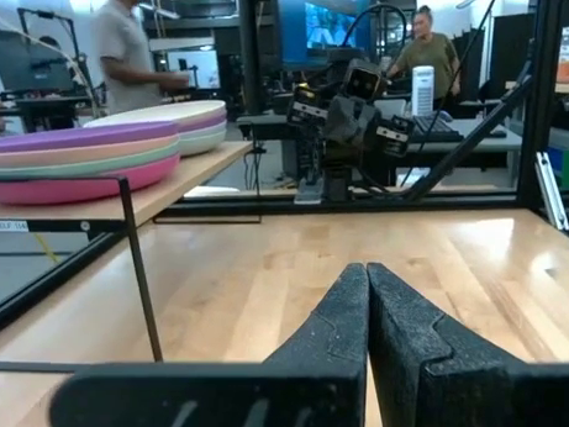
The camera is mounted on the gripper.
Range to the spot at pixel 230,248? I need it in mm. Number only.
638
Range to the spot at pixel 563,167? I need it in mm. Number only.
1778
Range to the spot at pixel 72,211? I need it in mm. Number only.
351
